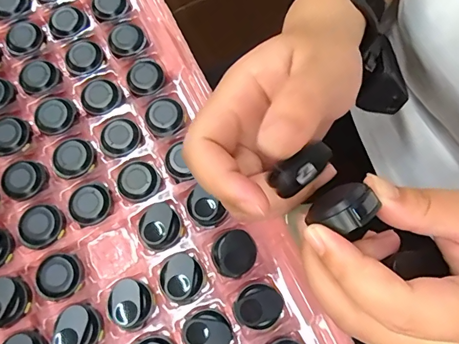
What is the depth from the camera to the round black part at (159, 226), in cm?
27.1
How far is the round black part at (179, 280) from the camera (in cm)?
26.2
